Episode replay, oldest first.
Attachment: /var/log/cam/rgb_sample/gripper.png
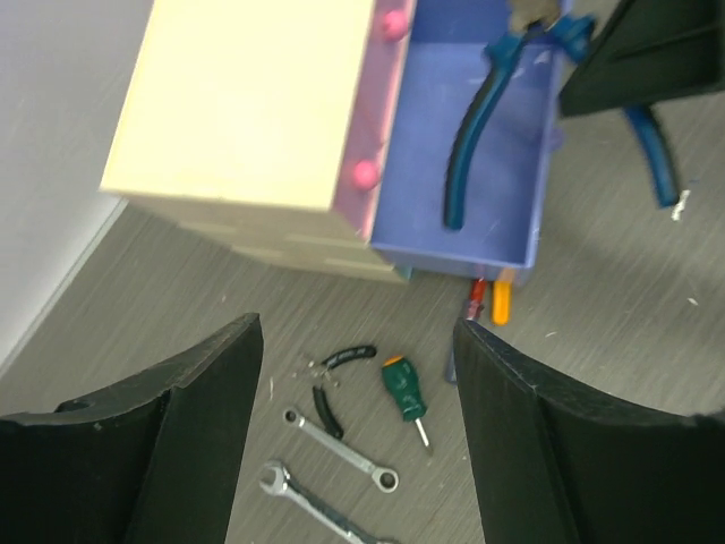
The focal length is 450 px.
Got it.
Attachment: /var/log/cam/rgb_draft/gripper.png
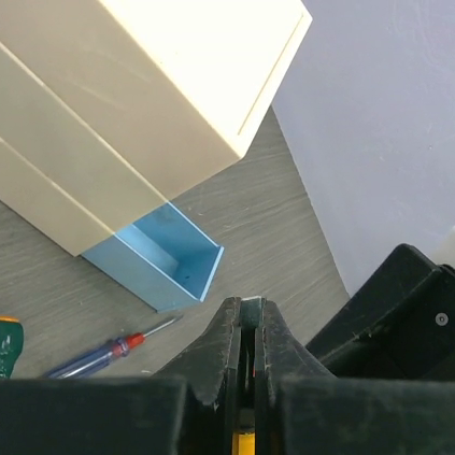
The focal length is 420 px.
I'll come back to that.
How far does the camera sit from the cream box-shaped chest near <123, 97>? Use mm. 256 millimetres
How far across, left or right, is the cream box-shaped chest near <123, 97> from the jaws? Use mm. 76 millimetres to the left
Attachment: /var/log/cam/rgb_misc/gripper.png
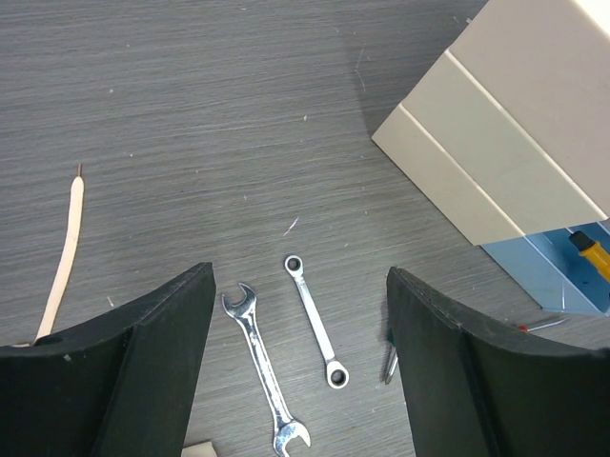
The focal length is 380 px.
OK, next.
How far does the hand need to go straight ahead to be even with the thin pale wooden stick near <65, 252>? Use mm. 120 millimetres
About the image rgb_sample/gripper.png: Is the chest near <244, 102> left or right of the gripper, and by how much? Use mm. 73 millimetres to the left
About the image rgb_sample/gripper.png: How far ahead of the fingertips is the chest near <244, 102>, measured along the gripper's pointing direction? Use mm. 178 millimetres
